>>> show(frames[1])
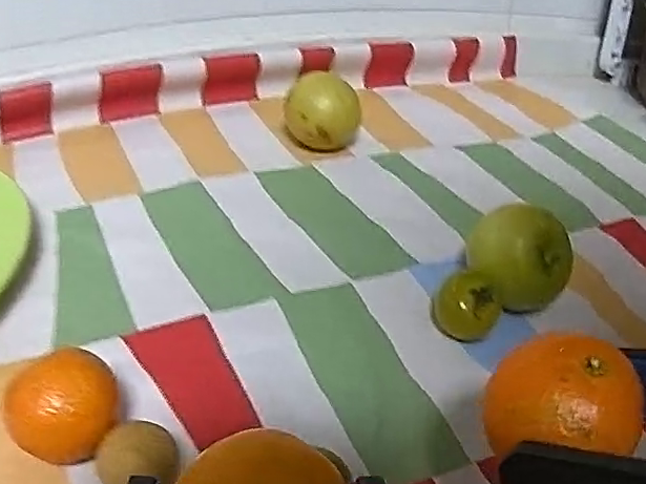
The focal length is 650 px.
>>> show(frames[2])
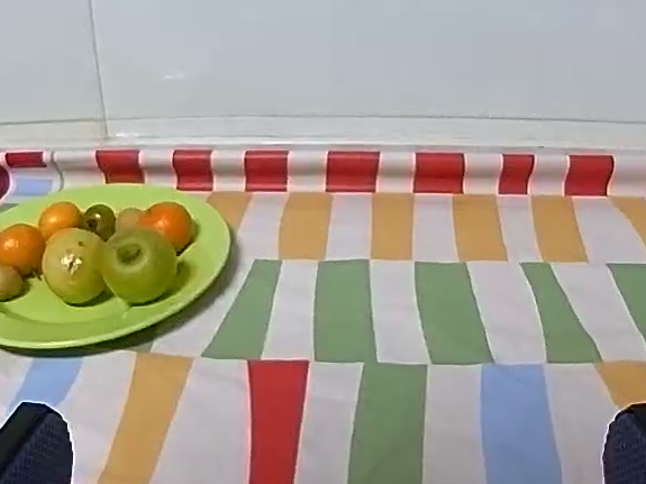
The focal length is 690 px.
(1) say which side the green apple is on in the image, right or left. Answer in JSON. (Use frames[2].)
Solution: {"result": "left"}
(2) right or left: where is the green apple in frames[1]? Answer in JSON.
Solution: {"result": "right"}
